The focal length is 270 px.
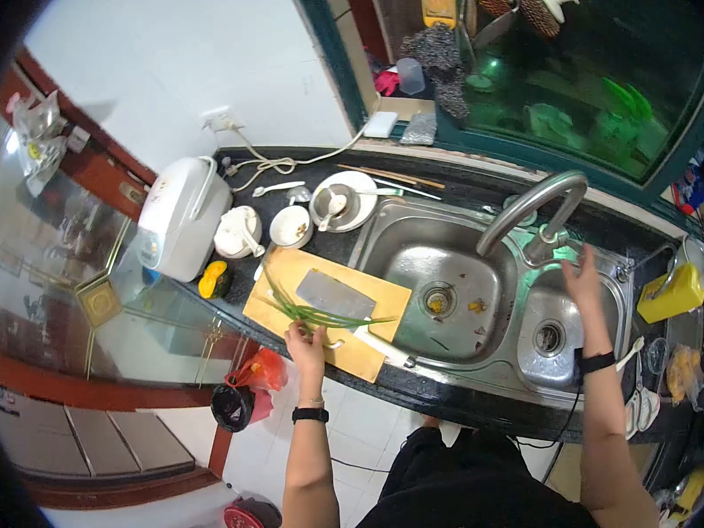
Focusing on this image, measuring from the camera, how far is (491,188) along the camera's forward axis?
0.560 metres

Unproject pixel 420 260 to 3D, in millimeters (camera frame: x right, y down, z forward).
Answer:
(194, -9, 750)

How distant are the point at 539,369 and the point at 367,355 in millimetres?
472

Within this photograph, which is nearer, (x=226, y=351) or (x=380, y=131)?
(x=380, y=131)

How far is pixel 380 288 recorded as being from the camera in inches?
22.38

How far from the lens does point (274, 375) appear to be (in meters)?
1.208

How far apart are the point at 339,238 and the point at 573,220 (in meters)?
0.588

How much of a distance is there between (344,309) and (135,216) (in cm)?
74.1

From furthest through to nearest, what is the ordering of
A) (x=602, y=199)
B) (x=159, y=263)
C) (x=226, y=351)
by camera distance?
(x=226, y=351), (x=159, y=263), (x=602, y=199)

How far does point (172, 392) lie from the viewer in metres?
1.182

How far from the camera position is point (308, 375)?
0.453 metres

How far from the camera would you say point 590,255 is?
0.334 metres

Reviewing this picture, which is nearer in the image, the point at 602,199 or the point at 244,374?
the point at 602,199

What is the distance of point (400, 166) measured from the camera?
63.4 centimetres

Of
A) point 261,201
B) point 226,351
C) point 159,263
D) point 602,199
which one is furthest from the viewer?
point 226,351

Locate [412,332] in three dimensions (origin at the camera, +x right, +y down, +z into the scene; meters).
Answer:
(0.161, 0.186, 0.704)

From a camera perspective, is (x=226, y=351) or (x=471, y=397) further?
(x=226, y=351)

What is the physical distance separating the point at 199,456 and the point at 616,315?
214.1 cm

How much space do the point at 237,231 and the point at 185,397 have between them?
121.4 cm

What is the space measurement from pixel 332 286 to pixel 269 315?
0.172 meters

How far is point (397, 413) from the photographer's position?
1.136 m

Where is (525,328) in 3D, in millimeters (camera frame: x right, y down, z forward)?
(465, 178, 605)

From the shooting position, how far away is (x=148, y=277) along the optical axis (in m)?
0.925
